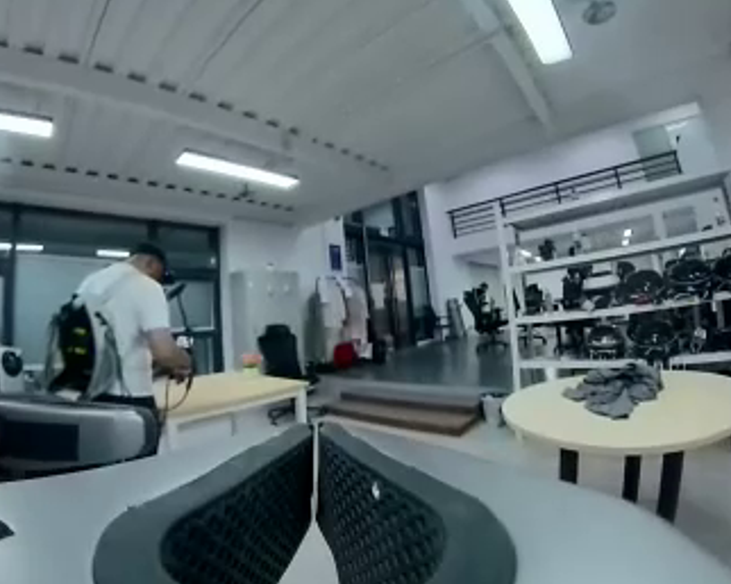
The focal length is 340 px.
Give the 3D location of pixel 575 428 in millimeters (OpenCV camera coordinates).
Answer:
(695, 451, 1033)

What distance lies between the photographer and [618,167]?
6354 millimetres

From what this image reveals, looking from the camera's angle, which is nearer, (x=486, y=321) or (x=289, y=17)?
(x=289, y=17)

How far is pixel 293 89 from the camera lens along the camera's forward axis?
2255 millimetres

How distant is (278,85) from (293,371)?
3.101 m

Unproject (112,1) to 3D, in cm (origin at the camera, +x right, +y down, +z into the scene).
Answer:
(-127.4, -151.5, 109.8)

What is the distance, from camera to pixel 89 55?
4.554 feet

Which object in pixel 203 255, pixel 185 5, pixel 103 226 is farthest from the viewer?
pixel 203 255

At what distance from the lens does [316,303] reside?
5344 millimetres

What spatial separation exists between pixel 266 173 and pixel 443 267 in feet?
19.725

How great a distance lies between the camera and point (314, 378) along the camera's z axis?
3964 millimetres

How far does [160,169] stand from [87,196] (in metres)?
0.929

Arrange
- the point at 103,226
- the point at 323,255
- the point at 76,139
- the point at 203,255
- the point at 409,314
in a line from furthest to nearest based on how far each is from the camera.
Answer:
the point at 409,314, the point at 323,255, the point at 203,255, the point at 103,226, the point at 76,139

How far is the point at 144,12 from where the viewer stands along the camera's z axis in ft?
4.096

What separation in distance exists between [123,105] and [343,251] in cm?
456.7

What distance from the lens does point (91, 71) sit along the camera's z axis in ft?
4.919

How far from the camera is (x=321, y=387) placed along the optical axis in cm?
475.8

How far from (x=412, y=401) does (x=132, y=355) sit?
3.094 metres

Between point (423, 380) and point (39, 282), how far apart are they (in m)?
4.691

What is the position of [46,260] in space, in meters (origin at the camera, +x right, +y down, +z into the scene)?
(-3.576, -0.289, 2.842)

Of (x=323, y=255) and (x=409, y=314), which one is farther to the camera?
(x=409, y=314)

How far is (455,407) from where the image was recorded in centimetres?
343.9
